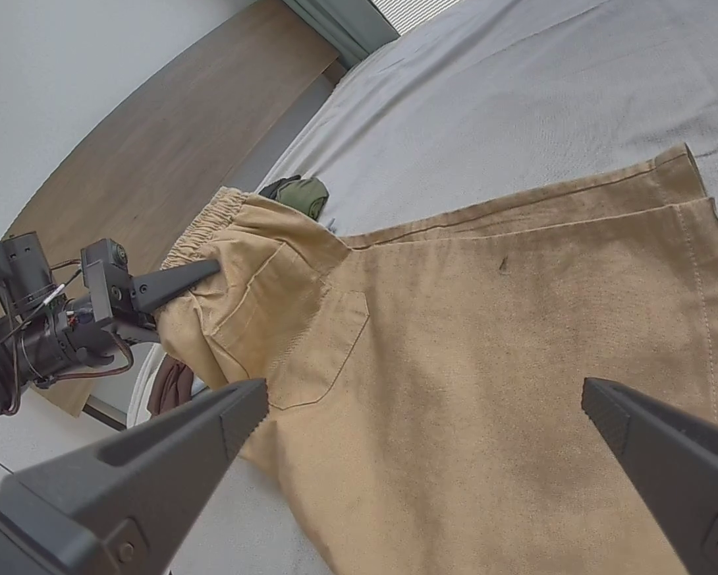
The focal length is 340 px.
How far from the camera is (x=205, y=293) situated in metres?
0.274

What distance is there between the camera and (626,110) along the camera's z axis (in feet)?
0.595

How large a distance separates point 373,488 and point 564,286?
163mm

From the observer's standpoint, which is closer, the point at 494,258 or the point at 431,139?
the point at 494,258

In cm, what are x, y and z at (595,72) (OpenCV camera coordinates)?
(21.3, -18.9, 22.2)

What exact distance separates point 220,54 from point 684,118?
1262mm

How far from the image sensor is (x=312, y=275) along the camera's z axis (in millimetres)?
320

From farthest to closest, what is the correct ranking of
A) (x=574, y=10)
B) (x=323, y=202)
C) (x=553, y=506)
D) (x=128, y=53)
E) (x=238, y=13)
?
(x=238, y=13), (x=128, y=53), (x=323, y=202), (x=574, y=10), (x=553, y=506)

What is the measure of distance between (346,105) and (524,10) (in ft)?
1.859

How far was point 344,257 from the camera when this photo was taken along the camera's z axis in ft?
1.124

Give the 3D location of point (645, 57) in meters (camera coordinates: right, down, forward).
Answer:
(0.242, -0.188, 0.182)

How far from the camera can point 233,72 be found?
989mm

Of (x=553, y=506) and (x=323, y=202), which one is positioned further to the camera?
(x=323, y=202)

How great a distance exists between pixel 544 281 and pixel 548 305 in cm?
1.5

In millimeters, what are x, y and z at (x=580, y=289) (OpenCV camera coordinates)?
(121, 5, 165)

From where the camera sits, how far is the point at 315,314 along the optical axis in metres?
0.322

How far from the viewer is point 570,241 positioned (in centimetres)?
17.6

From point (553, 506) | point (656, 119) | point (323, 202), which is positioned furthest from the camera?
point (323, 202)

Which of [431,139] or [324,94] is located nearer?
[431,139]

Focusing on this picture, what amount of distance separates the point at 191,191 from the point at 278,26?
2.427 feet

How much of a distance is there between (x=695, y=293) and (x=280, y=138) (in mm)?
1192

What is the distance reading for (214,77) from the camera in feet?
3.137

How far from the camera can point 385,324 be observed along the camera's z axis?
26.5cm
